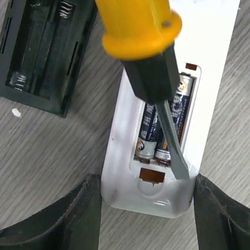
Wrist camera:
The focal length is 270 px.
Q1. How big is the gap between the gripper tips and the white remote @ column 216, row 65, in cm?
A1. 7.0

